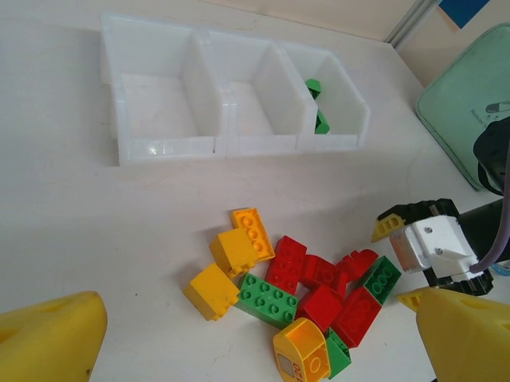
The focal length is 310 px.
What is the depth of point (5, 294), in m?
0.25
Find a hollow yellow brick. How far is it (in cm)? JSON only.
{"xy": [247, 219], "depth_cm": 36.5}
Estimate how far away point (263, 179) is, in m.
0.42
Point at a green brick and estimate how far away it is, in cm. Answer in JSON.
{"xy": [263, 300], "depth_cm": 31.1}
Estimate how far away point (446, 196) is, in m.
0.58
